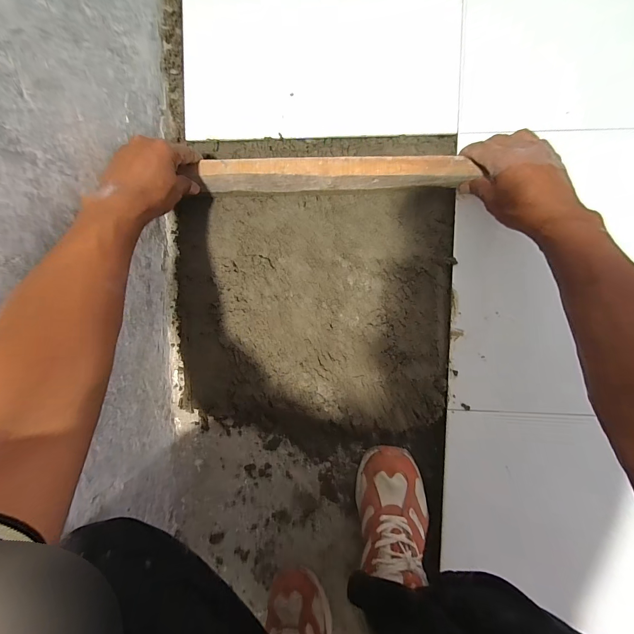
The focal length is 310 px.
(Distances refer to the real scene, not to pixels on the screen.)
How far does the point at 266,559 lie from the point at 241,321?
428mm

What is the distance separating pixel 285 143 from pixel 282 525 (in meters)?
0.630

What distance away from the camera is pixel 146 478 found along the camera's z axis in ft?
1.499

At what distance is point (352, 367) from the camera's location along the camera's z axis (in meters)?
0.480

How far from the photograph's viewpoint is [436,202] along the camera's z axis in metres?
0.453

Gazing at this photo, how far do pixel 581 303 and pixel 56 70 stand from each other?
55.1 cm

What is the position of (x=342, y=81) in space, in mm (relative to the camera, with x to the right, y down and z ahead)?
(37, -346, 457)

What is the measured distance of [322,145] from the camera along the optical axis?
46.2 centimetres

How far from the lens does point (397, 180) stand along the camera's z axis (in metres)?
0.419

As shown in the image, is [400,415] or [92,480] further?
[400,415]

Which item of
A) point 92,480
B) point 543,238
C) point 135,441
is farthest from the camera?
point 135,441

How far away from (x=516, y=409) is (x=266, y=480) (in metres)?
0.527

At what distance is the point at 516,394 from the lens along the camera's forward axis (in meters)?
0.649

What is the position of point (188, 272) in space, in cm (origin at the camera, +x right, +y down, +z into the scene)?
(-20.3, -7.0, 48.9)

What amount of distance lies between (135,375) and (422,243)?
1.475 feet

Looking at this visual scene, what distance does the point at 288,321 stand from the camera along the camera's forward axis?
484mm

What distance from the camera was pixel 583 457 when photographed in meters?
0.433

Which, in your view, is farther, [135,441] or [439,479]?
[439,479]

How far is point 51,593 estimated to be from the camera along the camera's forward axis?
202 millimetres

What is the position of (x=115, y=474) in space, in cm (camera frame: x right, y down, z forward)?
(-25.7, 20.1, 39.7)

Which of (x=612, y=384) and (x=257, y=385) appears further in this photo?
(x=257, y=385)

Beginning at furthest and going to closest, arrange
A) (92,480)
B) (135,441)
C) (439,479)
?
(439,479)
(135,441)
(92,480)

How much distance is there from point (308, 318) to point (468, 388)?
1.552ft
